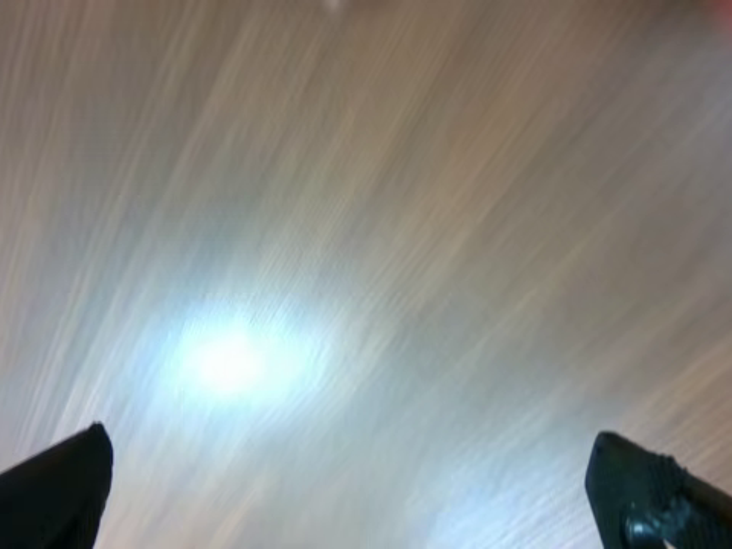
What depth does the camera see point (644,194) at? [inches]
About 8.1in.
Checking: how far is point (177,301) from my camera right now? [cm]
About 27.9cm.
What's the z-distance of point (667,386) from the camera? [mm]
About 235mm.
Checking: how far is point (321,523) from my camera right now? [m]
About 0.321m.
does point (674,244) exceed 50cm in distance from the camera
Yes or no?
No.
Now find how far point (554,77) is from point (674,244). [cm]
About 8.7cm.
